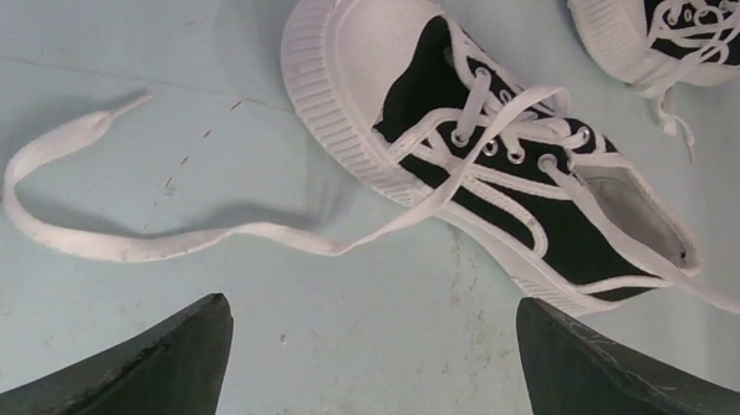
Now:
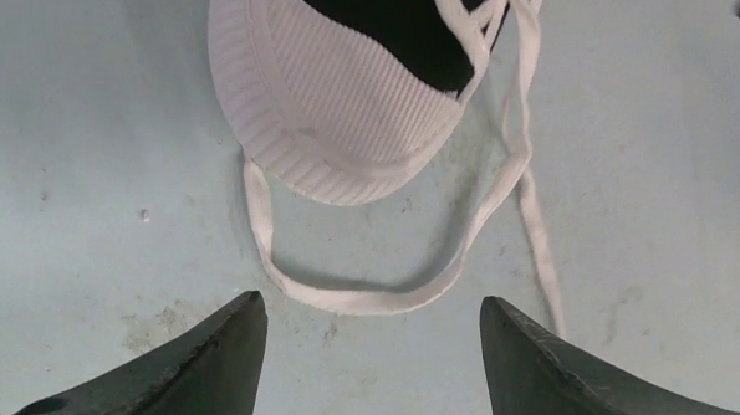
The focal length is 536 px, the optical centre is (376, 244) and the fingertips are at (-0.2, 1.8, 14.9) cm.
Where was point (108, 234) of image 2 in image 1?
[256, 348]
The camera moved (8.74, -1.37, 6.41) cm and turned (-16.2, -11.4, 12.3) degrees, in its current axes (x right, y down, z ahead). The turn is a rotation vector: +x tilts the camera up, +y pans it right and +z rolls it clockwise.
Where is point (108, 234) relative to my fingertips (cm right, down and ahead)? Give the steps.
Same point in image 1: (256, 348)
Lens distortion: small
Corrected for the turn = (256, 348) rotated by (16.2, 11.4, -12.3) degrees = (373, 206)
Parallax in x = 373 - 108 = 265 px
Pixels from centre = 373 - 376 = -3 px
Depth = (focal length * move right - pixels from centre * move ahead) / parallax = (536 * 8.74 - (-3) * 6.41) / 265 = (4684.64 - (-19.23)) / 265 = 4703.87 / 265 = 17.8 cm
Right of the camera = (x - centre x) * depth / focal length = (108 - 376) * 17.8 / 536 = -8.9 cm
Down from the camera = (y - centre y) * depth / focal length = (234 - 244) * 17.8 / 536 = -0.3 cm
Offset = (right, down, depth) - fingertips = (-8.9, -0.3, 17.8) - (-0.2, 1.8, 14.9) = (-8.7, -2.1, 2.9) cm
Between the fingers? no
